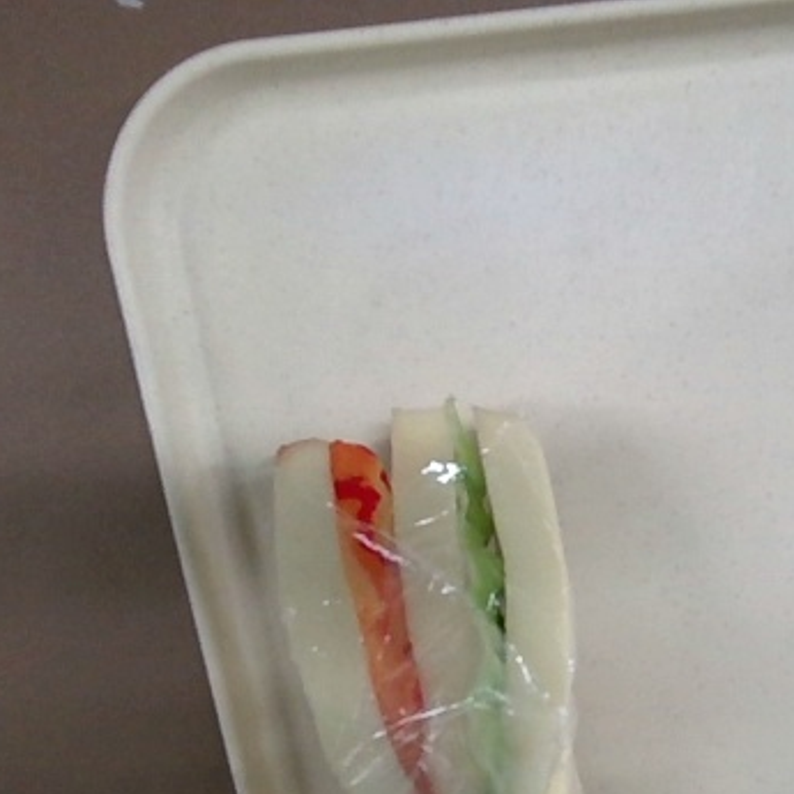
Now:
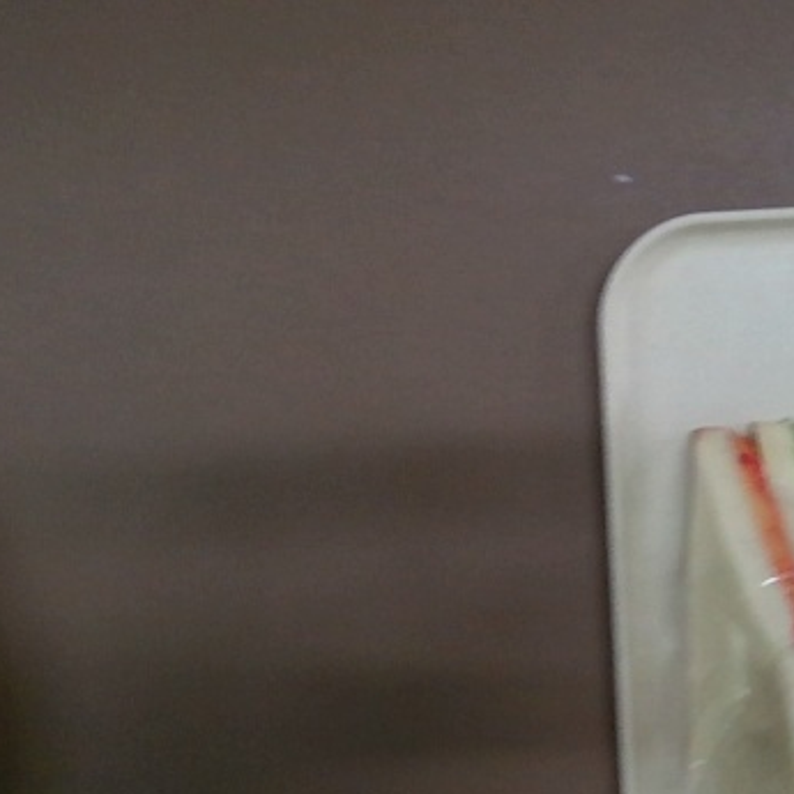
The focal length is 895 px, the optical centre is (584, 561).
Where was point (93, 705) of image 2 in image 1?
out of view
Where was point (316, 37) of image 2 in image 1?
out of view
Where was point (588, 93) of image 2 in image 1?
out of view
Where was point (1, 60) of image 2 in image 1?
out of view
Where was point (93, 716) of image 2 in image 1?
out of view
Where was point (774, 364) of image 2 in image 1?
[425, 299]
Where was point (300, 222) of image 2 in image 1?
out of view
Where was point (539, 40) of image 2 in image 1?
out of view
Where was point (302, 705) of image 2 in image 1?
out of view
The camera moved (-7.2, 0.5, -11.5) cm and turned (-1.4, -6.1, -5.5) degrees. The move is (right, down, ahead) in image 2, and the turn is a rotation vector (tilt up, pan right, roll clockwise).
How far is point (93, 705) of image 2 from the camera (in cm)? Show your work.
In image 1: out of view, so can't triangulate
Depth by eye ≈ 34.7 cm
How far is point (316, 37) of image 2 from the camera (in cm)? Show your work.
In image 1: out of view, so can't triangulate
Depth by eye ≈ 28.6 cm
